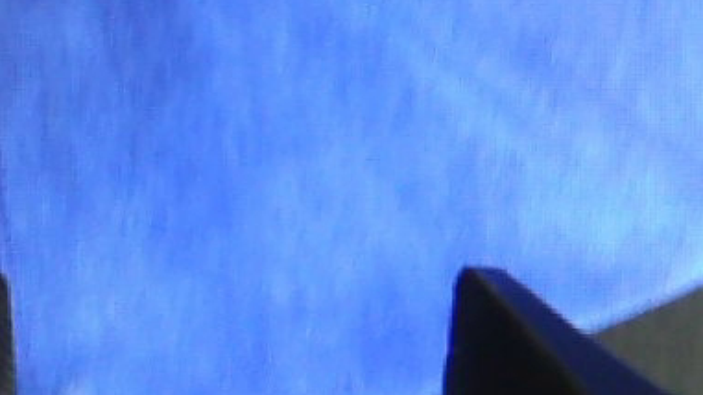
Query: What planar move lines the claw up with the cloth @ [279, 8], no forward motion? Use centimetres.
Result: right: 1.4 centimeters, up: 1.4 centimeters
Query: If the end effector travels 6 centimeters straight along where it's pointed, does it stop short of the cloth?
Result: yes
